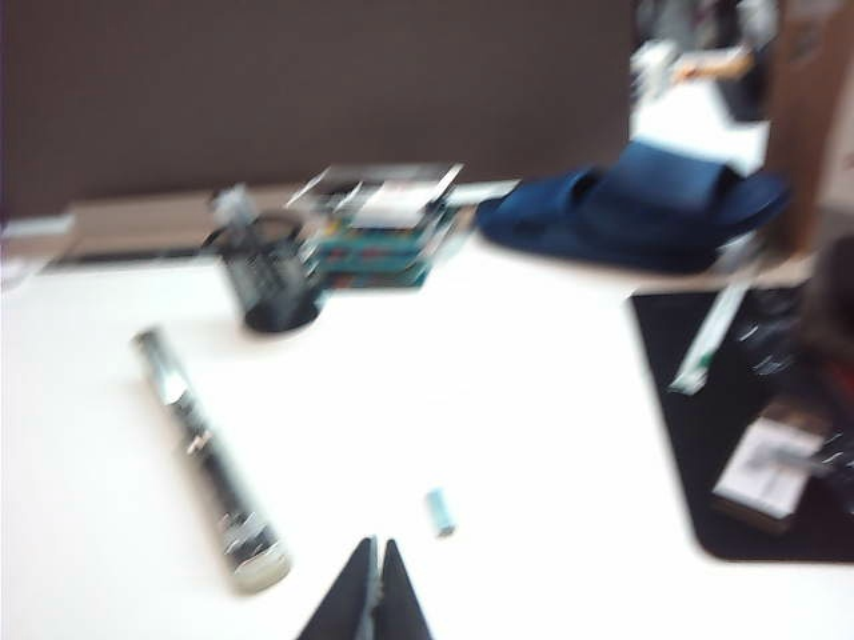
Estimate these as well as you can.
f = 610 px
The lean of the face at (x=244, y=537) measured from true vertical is 84 degrees.
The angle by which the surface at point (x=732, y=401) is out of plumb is 89 degrees.
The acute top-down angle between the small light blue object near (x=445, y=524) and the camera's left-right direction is 75 degrees.
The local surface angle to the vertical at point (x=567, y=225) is 12 degrees.
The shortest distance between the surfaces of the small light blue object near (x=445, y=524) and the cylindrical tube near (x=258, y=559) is 89 millimeters.
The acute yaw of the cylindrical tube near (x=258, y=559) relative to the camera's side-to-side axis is 58 degrees.
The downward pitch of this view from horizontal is 33 degrees.
